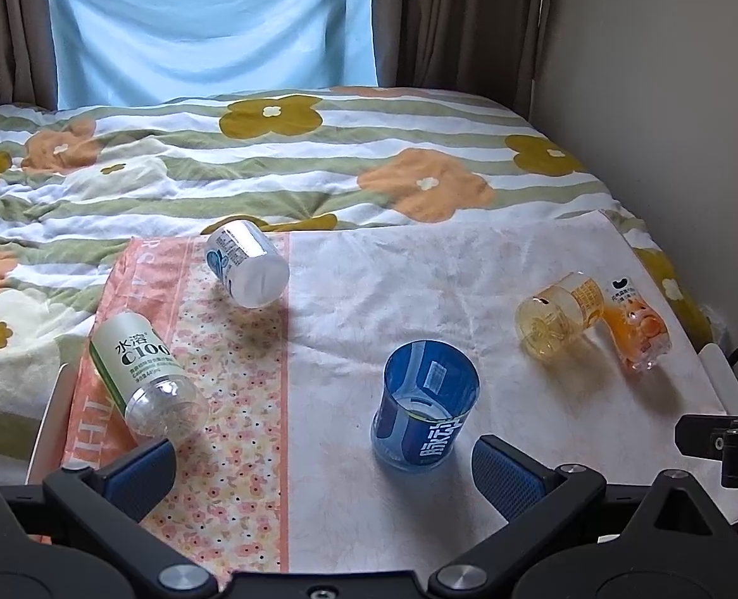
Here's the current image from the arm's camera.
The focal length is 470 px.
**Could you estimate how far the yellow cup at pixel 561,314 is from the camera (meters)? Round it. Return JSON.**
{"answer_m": 0.40}

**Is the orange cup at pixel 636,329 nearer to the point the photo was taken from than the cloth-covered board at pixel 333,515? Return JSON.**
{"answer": false}

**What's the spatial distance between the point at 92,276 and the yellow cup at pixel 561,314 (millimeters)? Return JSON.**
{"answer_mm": 750}

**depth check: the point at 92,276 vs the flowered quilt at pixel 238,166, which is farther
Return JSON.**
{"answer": "flowered quilt at pixel 238,166"}

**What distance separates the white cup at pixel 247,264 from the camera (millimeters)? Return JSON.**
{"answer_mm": 416}

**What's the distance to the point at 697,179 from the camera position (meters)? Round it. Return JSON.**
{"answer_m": 0.88}

